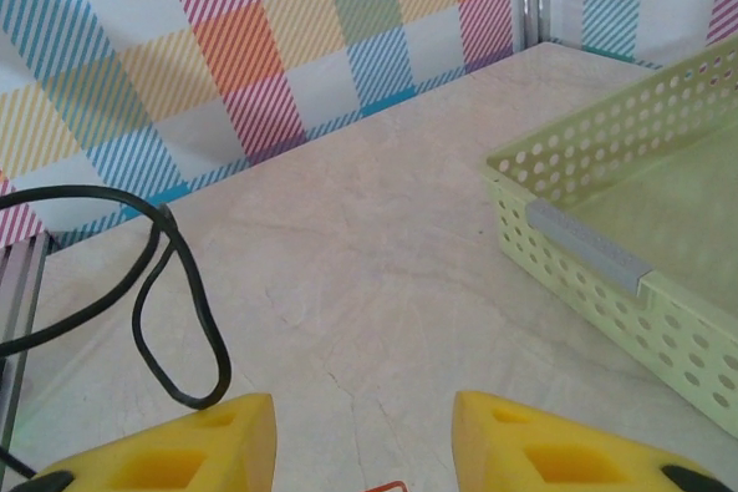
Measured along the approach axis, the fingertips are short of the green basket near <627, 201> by 11.4 inches.
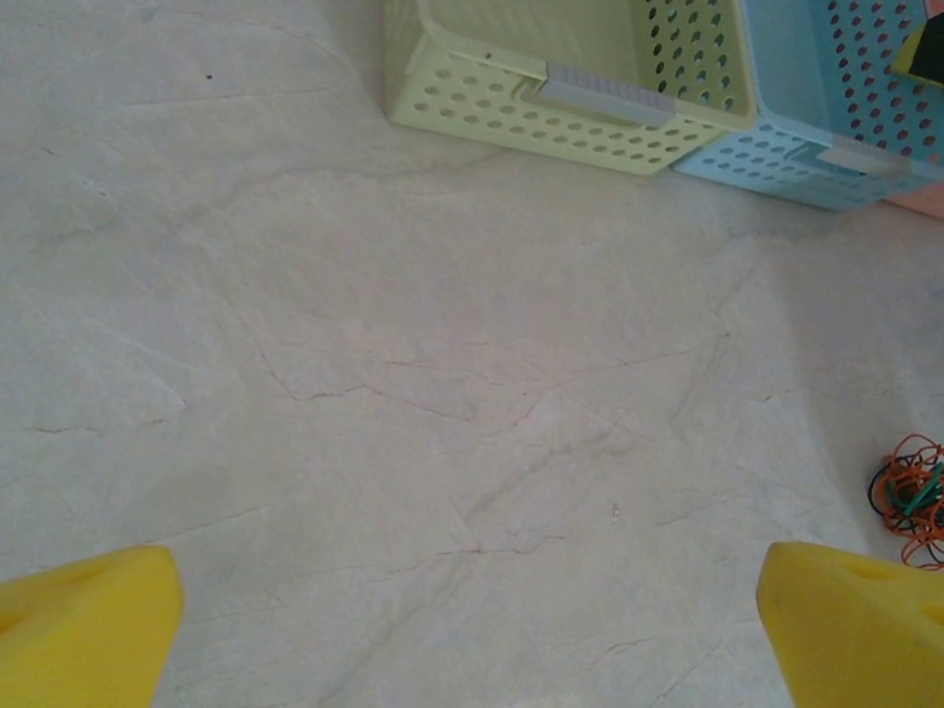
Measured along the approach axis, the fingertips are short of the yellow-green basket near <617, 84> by 9.9 inches.
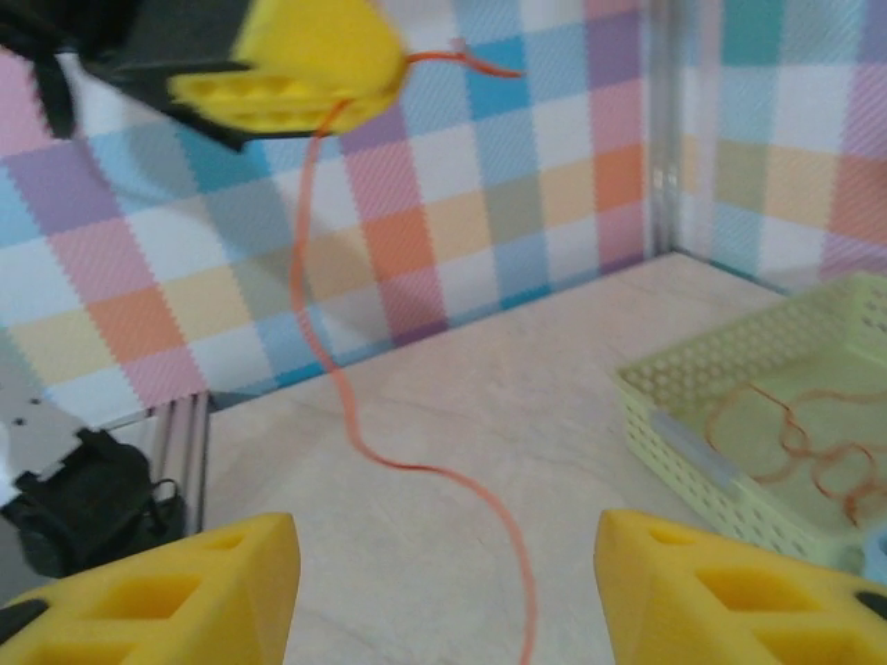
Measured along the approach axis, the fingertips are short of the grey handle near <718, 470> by 8.1 inches.
